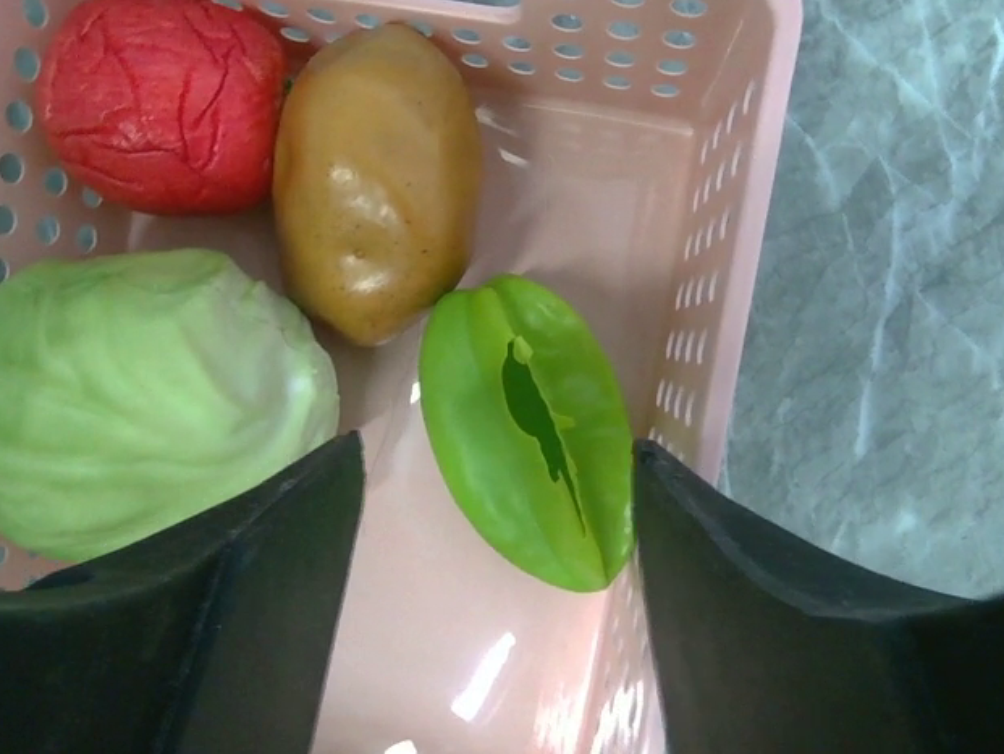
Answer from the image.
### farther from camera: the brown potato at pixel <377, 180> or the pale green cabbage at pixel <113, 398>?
That's the brown potato.

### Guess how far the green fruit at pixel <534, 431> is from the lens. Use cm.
I'd say 19.1 centimeters.

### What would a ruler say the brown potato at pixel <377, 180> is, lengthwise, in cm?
I'd put the brown potato at pixel <377, 180> at 9.0 centimeters.

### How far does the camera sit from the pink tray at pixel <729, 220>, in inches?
Maybe 6.3 inches.

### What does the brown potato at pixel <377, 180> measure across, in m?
0.057 meters wide.

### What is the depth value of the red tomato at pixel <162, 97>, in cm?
The camera is 18.3 centimeters from the red tomato at pixel <162, 97>.

